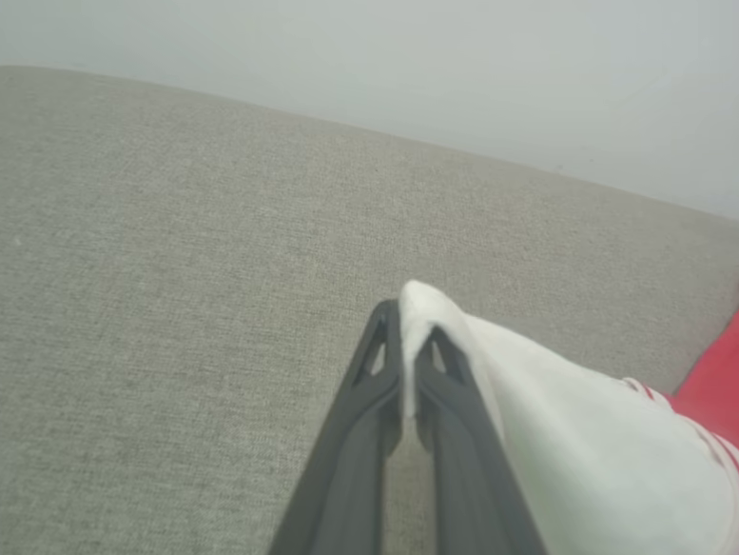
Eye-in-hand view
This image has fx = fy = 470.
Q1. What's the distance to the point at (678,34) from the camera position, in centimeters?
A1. 52.6 centimetres.

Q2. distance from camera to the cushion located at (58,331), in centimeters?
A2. 21.2 centimetres.

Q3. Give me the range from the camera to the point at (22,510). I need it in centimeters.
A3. 16.3 centimetres.

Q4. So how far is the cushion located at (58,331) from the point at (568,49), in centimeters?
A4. 59.1 centimetres.

